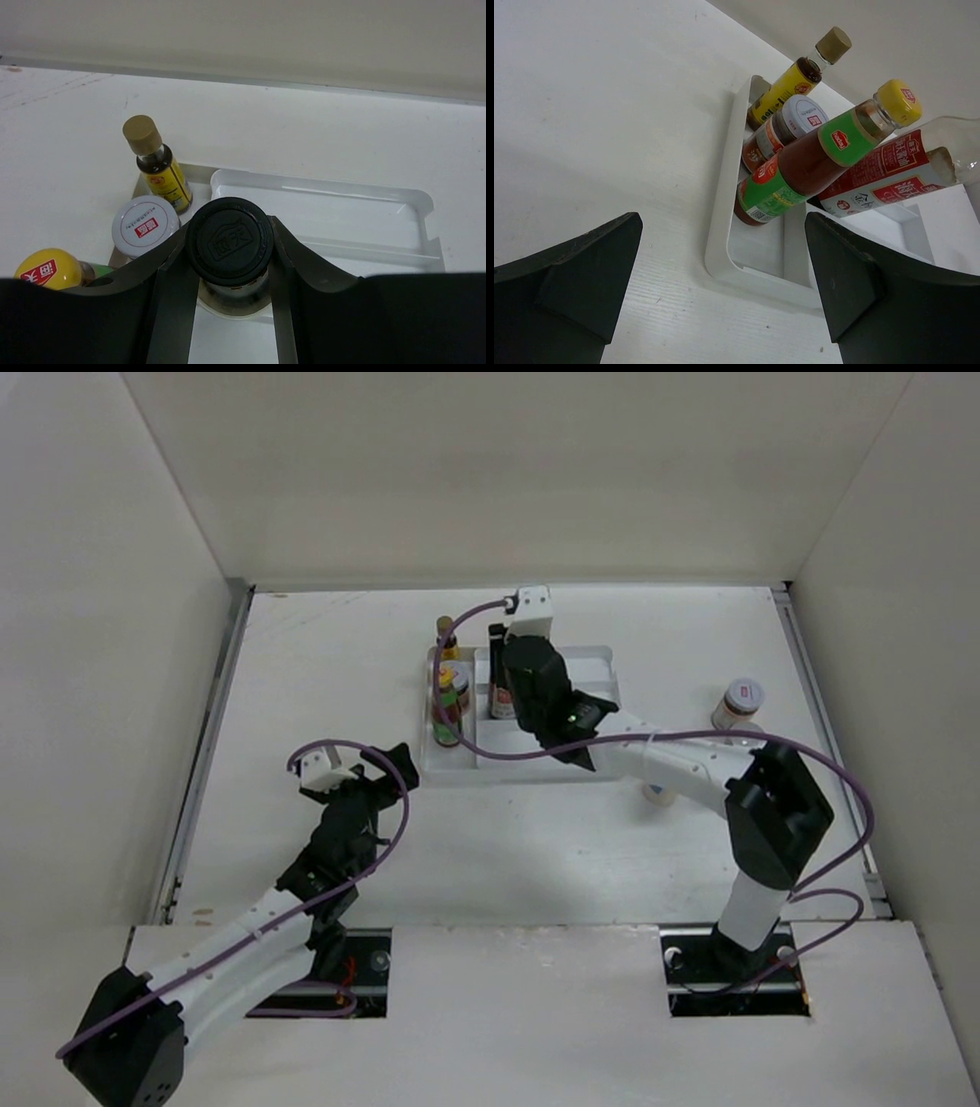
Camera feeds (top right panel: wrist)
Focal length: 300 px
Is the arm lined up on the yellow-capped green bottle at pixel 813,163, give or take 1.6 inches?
no
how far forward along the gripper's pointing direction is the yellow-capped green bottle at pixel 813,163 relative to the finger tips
86 millimetres
